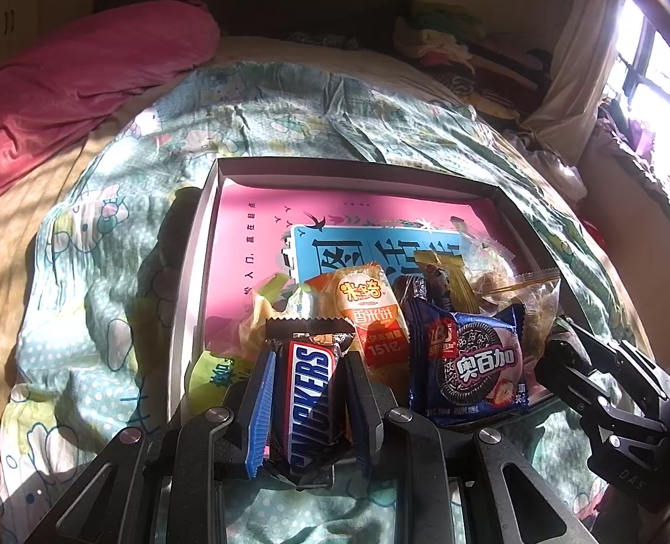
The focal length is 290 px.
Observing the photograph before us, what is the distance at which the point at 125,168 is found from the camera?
0.25m

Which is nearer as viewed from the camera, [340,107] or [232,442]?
[232,442]

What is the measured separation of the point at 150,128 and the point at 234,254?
300 millimetres

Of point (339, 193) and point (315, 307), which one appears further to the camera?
point (339, 193)

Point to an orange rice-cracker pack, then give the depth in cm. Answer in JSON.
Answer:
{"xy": [369, 310], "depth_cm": 15.7}

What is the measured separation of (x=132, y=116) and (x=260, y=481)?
553 mm

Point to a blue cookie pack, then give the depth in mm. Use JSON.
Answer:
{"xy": [476, 367], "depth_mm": 121}

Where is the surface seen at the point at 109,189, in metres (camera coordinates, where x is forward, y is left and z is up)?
(0.217, 0.217, 0.084)

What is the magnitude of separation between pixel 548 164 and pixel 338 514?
5.030 feet

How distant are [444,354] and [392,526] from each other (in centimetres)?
9.1

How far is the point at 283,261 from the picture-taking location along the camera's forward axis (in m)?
0.20

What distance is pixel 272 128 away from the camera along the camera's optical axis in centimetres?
34.5

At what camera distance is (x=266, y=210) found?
0.23 m

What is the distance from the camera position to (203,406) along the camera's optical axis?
0.372ft

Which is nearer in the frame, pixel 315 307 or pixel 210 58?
pixel 315 307

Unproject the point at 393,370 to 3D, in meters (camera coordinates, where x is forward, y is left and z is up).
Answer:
(0.136, -0.029, -0.047)

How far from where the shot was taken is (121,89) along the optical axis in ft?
1.24

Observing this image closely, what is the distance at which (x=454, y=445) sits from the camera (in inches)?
2.60

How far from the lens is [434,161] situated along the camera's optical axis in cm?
37.2

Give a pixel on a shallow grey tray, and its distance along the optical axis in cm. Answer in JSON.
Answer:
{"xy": [194, 291], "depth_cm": 15.9}
